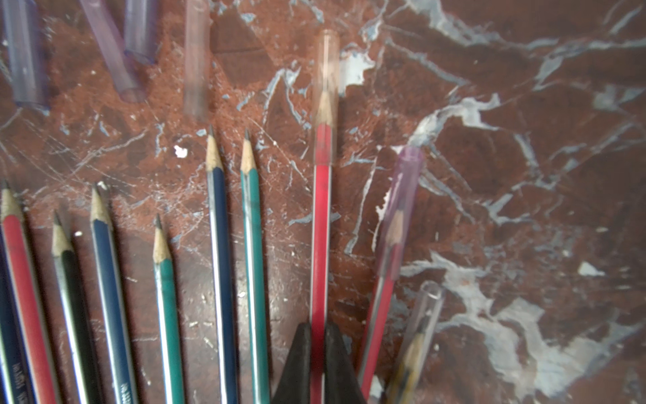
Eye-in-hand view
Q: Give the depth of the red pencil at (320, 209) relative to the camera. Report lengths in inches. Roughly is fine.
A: About 4 in.
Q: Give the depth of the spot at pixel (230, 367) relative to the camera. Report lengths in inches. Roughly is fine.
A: About 4 in.
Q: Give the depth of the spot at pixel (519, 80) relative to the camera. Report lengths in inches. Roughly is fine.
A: About 3 in.
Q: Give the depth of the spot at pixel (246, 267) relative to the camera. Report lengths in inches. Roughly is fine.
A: About 4 in.
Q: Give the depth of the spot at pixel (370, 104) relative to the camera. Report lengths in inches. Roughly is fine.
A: About 4 in.
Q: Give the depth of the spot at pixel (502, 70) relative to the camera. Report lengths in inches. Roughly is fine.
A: About 3 in.
